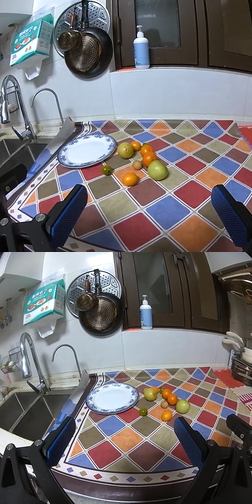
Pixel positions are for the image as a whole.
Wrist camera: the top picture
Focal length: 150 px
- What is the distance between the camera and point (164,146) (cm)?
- 49.6 centimeters
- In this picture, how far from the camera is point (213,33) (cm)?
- 48.3 centimeters
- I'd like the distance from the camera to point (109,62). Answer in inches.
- 22.9 inches
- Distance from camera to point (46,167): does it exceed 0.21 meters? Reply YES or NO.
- YES
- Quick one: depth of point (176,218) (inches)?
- 9.6 inches
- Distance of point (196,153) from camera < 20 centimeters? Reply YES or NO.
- NO
